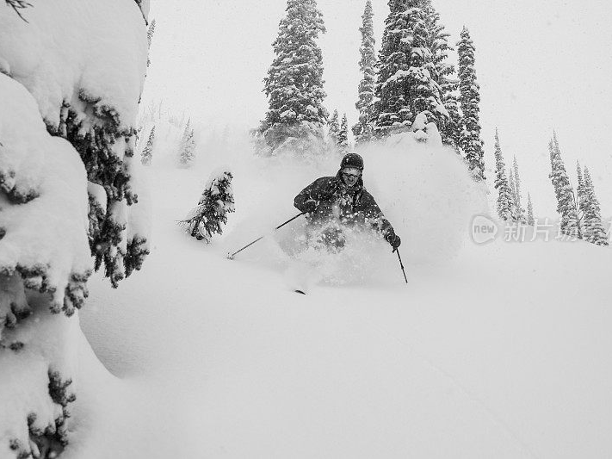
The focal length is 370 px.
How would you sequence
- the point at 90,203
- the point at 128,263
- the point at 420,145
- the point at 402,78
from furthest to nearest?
the point at 402,78 → the point at 420,145 → the point at 128,263 → the point at 90,203

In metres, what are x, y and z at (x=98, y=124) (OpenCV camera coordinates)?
(-1.23, -0.62, 2.23)

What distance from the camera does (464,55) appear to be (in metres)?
25.6

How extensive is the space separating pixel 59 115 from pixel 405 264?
6.98 m

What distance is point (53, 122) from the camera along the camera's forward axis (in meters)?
2.02

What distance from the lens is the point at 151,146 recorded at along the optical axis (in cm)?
4226

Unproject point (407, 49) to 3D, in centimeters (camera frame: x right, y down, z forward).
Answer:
(431, -760, 1541)

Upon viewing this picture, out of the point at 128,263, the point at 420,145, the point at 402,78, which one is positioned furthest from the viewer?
the point at 402,78

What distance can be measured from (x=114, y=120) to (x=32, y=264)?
1.03 metres

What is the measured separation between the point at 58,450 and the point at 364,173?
867cm

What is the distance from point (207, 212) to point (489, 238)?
38.2ft

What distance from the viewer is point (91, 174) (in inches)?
91.7

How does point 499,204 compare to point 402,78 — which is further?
point 499,204

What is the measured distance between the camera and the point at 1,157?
5.46ft

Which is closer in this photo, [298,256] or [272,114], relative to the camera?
[298,256]

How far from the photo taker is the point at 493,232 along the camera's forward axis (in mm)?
15201

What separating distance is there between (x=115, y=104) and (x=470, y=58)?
95.0 ft

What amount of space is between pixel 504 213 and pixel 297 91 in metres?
28.9

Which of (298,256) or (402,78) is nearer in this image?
(298,256)

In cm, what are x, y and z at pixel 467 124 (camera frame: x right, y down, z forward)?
(1132, -732, 2529)

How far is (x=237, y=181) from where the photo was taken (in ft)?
74.0

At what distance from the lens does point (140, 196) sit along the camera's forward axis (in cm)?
278

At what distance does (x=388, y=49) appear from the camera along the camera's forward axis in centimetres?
1654
